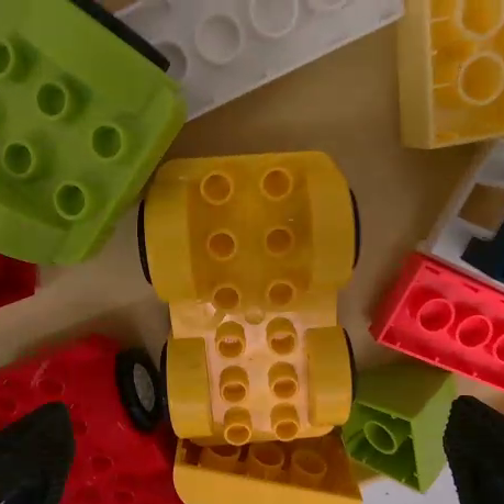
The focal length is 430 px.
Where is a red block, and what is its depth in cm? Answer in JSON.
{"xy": [471, 323], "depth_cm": 15.1}
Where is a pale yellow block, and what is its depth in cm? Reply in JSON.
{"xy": [474, 71], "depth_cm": 11.8}
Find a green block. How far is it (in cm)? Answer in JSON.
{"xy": [398, 422], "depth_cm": 14.8}
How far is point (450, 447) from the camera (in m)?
0.094
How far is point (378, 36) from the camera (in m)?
0.130
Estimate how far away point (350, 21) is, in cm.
11.9
